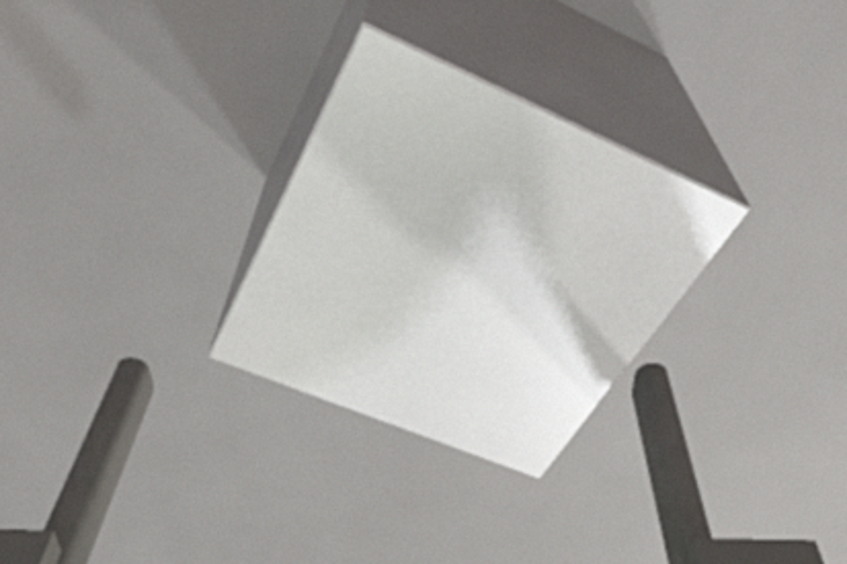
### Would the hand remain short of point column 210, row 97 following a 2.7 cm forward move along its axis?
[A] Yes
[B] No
[A] Yes

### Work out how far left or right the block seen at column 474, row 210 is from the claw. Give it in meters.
Right: 0.013 m.

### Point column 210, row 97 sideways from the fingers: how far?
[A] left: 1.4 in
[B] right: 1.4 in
[A] left: 1.4 in

